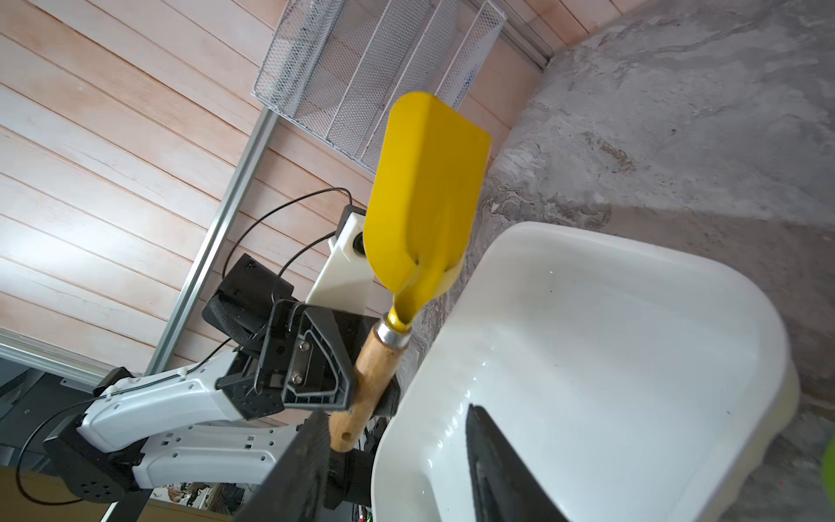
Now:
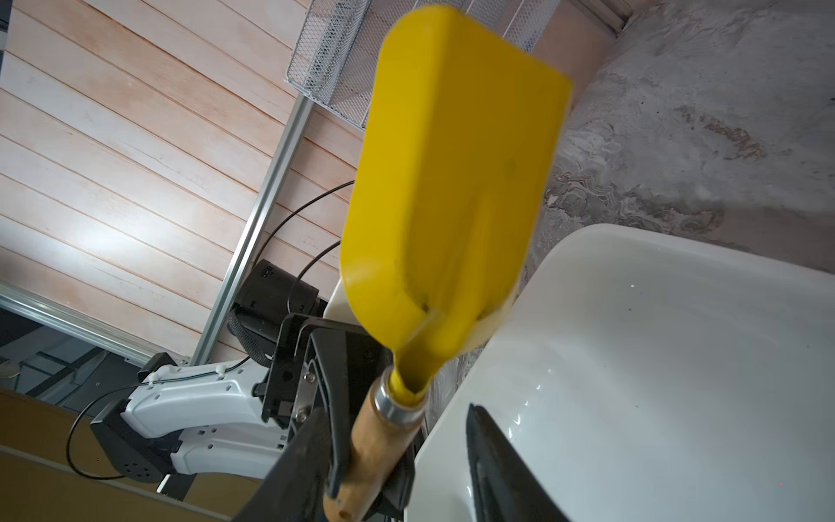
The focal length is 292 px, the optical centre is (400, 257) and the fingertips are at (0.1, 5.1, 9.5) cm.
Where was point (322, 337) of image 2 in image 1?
[314, 313]
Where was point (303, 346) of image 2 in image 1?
[296, 322]
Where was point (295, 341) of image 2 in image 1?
[289, 319]
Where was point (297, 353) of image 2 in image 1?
[291, 328]
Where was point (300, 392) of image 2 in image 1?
[295, 360]
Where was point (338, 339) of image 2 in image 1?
[328, 314]
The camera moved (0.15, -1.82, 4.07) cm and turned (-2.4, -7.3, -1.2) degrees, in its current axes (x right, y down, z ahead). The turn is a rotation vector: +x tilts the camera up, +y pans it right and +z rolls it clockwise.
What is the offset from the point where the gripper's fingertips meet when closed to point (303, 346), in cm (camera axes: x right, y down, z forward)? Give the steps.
Same point in image 1: (296, 322)
Lens distortion: small
Corrected for the turn = (296, 322) rotated by (2.4, 7.3, 1.2) degrees = (336, 305)
Shift in y = 305 − 346 = -41 px
Pixels from centre = 305 − 257 = 48 px
Depth = (focal length × move down − pixels from centre × move ahead) / shift = (292 × (-1.82) − 48 × 4.07) / (-41) = (-531.44 − 195.36) / (-41) = -726.8 / (-41) = 17.7 cm
Right of the camera ≈ -5.9 cm
Down from the camera ≈ 5.0 cm
From the fingertips = (right, down, depth) − fingertips = (-5.9, 5.0, 17.7) − (0.1, 5.1, 9.5) = (-6.0, -0.1, 8.2) cm
Is that point where the fingertips would close? no
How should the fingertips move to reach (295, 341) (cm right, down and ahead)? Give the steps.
Same point in image 1: (289, 319)
Lens distortion: small
Corrected for the turn = (289, 319) rotated by (2.4, 7.3, 1.2) degrees = (329, 302)
Shift in y = 302 − 341 = -39 px
Pixels from centre = 302 − 257 = 45 px
Depth = (focal length × move down − pixels from centre × move ahead) / shift = (292 × (-1.82) − 45 × 4.07) / (-39) = (-531.44 − 183.15) / (-39) = -714.59 / (-39) = 18.3 cm
Right of the camera ≈ -6.6 cm
Down from the camera ≈ 4.9 cm
From the fingertips = (right, down, depth) − fingertips = (-6.6, 4.9, 18.3) − (0.1, 5.1, 9.5) = (-6.7, -0.2, 8.8) cm
Is that point where the fingertips would close? no
